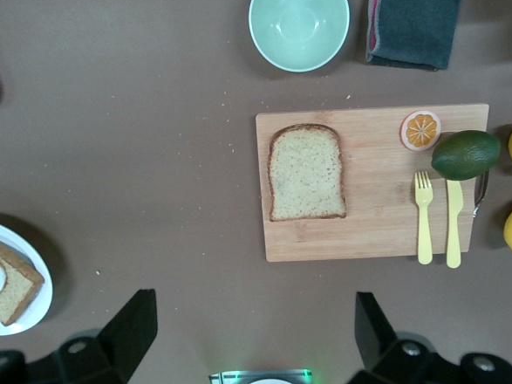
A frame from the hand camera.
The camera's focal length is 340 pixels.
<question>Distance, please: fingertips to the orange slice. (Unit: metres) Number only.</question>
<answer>0.396</answer>
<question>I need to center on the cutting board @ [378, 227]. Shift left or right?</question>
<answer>right</answer>
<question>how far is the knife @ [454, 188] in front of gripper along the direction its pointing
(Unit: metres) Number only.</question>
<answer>0.340</answer>
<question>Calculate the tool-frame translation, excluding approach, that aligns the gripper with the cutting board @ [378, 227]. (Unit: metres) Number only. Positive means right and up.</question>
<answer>[0.167, -0.062]</answer>
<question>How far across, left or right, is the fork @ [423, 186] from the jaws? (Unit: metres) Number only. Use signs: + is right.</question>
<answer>0.224</answer>
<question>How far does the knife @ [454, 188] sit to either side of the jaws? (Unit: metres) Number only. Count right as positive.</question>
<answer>0.274</answer>
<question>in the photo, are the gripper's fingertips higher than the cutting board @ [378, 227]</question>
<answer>no</answer>
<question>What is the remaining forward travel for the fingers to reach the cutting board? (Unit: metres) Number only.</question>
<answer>0.360</answer>
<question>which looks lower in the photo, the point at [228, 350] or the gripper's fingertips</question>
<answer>the point at [228, 350]</answer>
